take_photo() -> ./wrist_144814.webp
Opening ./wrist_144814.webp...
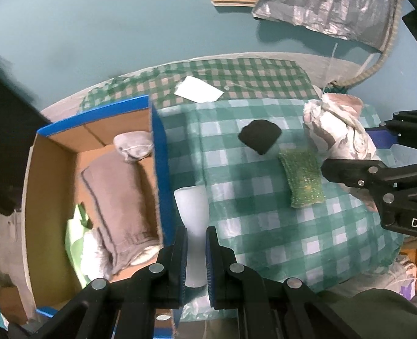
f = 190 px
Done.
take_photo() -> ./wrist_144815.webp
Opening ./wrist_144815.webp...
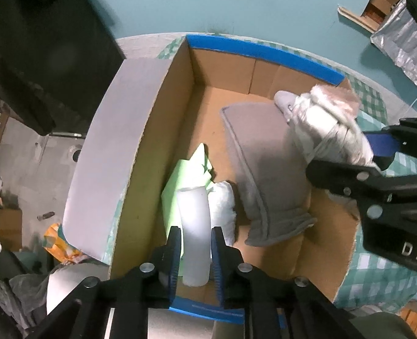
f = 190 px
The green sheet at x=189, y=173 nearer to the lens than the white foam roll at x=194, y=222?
No
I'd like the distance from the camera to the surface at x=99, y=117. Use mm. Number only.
296
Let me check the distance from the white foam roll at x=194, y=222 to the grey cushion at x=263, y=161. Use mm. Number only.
148
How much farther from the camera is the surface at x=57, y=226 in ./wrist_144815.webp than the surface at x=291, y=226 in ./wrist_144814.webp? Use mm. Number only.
479
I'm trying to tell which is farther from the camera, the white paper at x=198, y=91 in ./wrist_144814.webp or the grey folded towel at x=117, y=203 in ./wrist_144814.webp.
white paper
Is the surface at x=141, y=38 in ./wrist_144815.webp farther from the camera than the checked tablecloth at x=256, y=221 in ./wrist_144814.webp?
Yes
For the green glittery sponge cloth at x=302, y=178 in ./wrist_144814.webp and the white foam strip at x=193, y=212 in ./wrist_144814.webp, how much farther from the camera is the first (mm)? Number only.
182
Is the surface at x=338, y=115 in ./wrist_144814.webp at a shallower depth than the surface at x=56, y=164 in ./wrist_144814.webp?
Yes
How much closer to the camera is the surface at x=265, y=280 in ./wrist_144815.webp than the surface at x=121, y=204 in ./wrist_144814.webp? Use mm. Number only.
172
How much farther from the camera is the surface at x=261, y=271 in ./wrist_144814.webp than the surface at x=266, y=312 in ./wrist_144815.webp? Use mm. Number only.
210
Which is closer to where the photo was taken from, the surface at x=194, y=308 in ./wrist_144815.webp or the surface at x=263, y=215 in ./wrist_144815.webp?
surface at x=194, y=308 in ./wrist_144815.webp
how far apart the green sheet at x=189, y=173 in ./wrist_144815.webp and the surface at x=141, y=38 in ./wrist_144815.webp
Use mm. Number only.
894
